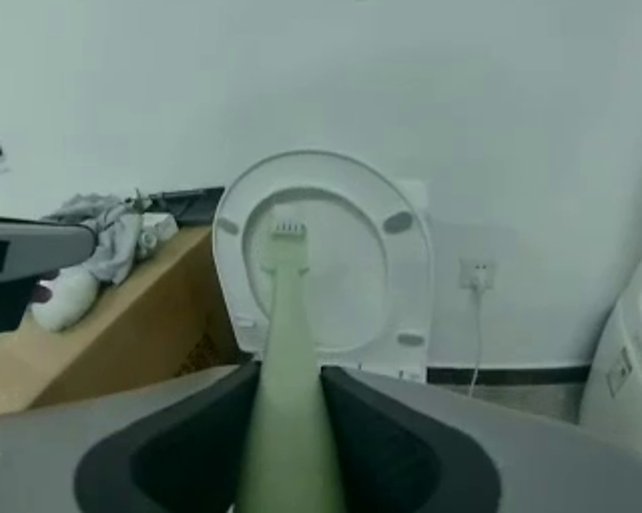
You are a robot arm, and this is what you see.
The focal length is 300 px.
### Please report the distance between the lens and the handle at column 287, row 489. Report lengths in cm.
About 7.8 cm

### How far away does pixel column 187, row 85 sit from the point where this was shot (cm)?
About 56.4 cm

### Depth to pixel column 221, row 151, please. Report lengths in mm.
About 635 mm

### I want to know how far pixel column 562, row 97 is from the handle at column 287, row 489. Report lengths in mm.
About 667 mm

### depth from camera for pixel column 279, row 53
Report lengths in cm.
About 50.2 cm

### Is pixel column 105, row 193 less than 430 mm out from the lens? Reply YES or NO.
NO

